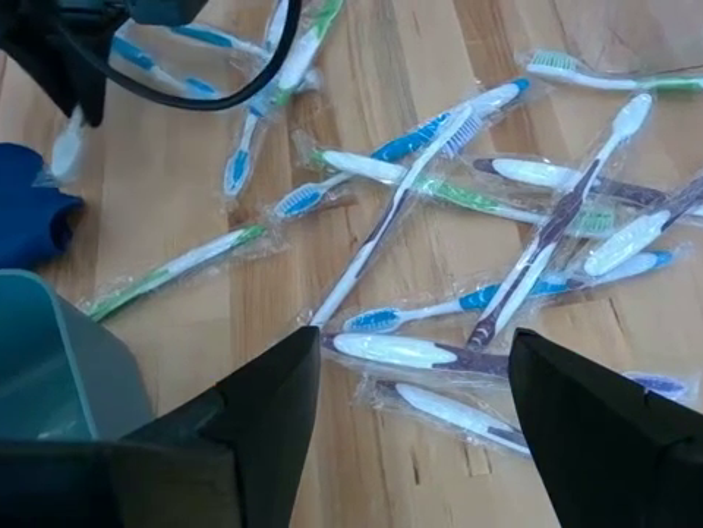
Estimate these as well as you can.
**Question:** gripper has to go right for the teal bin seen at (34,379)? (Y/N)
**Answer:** N

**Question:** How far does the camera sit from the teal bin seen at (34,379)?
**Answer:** ~27.3 cm

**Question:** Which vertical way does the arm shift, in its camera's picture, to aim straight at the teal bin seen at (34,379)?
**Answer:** down

